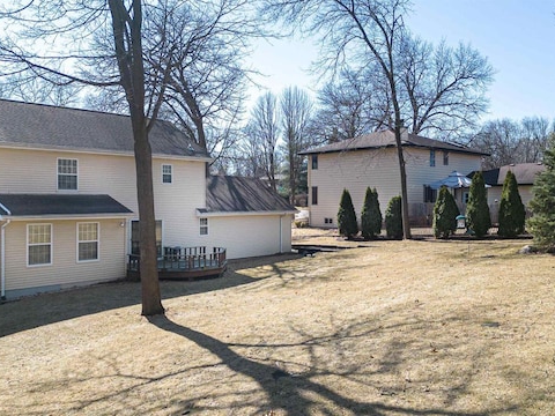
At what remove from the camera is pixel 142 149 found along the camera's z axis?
433 inches

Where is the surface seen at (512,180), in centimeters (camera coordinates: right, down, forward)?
(1049, -121, 2050)

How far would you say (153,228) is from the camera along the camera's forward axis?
1120 cm

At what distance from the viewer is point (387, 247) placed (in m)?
20.1

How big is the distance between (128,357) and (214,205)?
1336cm

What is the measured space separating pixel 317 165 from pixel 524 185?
45.3ft

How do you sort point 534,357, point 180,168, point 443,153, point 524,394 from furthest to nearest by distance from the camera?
point 443,153
point 180,168
point 534,357
point 524,394

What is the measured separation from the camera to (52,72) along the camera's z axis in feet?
33.9

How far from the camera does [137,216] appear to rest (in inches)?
696

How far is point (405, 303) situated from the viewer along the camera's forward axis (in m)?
8.96

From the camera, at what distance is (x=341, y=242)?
24.8 m

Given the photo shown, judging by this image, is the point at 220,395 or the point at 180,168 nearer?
the point at 220,395

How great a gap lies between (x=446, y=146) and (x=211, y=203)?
63.3ft

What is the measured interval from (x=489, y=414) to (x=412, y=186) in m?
26.8

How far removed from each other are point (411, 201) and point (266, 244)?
39.3 ft

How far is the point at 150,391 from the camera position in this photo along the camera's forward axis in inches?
242

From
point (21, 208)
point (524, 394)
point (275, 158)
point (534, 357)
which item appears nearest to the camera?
point (524, 394)

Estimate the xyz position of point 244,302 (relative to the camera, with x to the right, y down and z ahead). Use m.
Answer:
(-0.85, 2.43, 11.94)

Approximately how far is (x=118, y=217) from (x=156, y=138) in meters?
5.12

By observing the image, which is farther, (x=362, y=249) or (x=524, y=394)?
(x=362, y=249)

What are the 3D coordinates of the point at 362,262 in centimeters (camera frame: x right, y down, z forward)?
(303, 196, 1645)

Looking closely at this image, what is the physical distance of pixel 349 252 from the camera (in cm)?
2000

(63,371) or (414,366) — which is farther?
(63,371)
